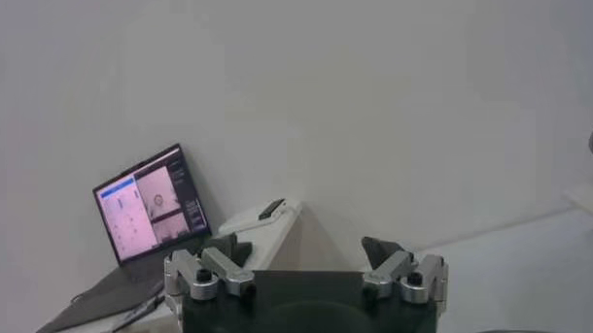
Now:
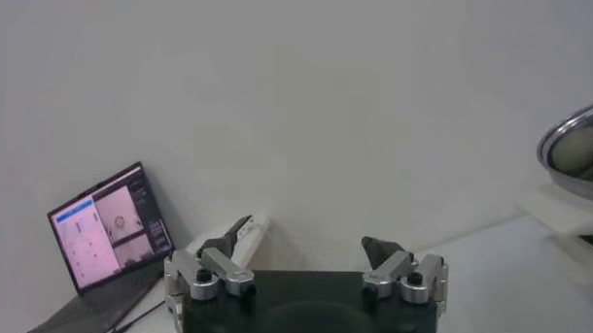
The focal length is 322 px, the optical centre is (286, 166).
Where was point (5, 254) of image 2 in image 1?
[55, 225]
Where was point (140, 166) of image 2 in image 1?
[179, 147]
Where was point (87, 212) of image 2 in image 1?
[129, 189]
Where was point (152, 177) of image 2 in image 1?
[190, 157]
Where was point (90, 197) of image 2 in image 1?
[132, 175]
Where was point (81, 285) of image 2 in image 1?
[122, 258]
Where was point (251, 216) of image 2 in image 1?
[284, 200]
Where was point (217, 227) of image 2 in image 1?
[249, 210]
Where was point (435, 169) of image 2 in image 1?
[473, 159]
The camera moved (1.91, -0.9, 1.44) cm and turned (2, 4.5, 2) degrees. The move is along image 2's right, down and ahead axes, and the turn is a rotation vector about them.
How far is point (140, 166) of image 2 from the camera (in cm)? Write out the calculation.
Match in image 1: (179, 147)
Lens distortion: small
Without the rotation = (179, 147) rotated by (-2, -4.5, -2) degrees = (150, 162)
Disparity in x = 150 - 140 = 10 px
Pixels from centre = 150 - 286 = -136 px
Depth = (focal length * move right - pixels from centre * move ahead) / disparity = (322 * 1.91 - (-136) * 1.44) / 10 = (615.02 - (-195.84)) / 10 = 810.86 / 10 = 81.1 cm
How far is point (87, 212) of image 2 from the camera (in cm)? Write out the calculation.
Match in image 1: (129, 189)
Lens distortion: small
Without the rotation = (129, 189) rotated by (-2, -4.5, -2) degrees = (97, 208)
Disparity in x = 97 - 87 = 10 px
Pixels from centre = 97 - 286 = -189 px
Depth = (focal length * move right - pixels from centre * move ahead) / disparity = (322 * 1.91 - (-189) * 1.44) / 10 = (615.02 - (-272.16)) / 10 = 887.18 / 10 = 88.7 cm
